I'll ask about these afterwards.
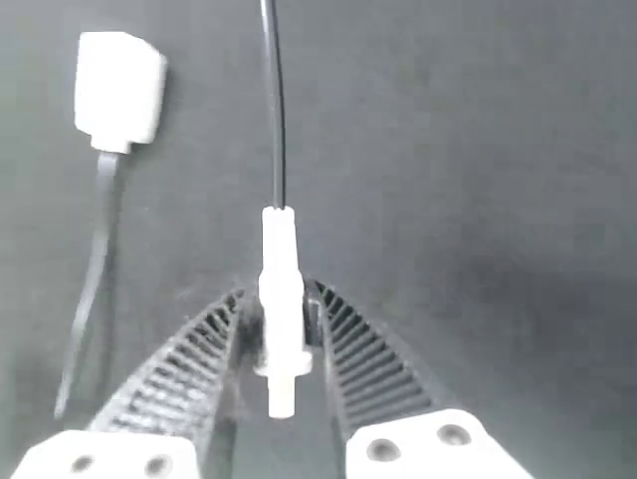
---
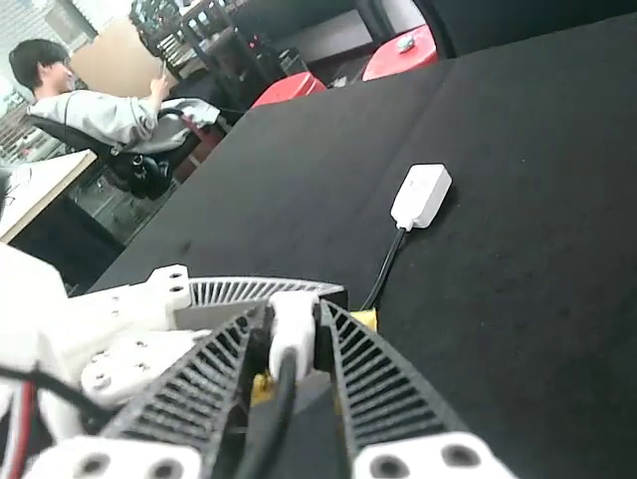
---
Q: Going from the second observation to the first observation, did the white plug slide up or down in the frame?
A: up
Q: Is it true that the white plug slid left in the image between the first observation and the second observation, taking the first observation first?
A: no
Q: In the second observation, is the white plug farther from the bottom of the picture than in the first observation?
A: no
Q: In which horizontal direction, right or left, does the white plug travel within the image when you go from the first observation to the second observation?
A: right
